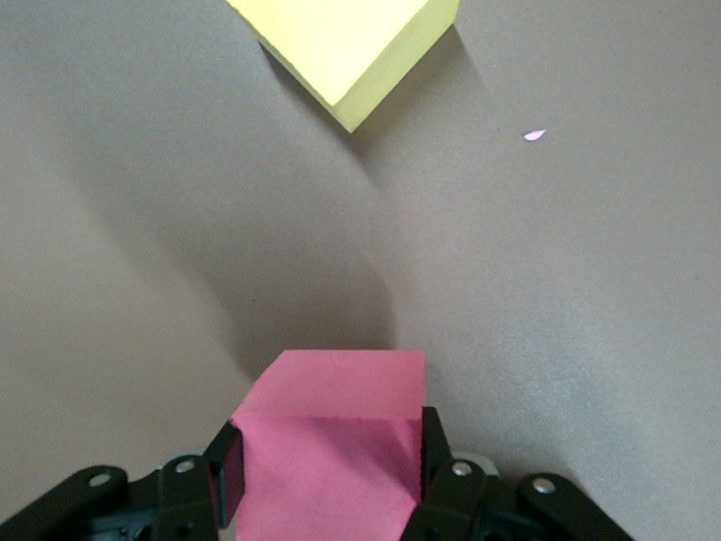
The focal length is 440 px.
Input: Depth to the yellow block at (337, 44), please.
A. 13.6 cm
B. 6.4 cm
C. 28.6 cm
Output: A
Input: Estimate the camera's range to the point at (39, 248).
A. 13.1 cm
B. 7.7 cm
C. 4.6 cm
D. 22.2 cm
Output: D
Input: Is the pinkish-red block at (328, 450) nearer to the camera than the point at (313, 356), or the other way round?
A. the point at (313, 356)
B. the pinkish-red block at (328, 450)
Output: B
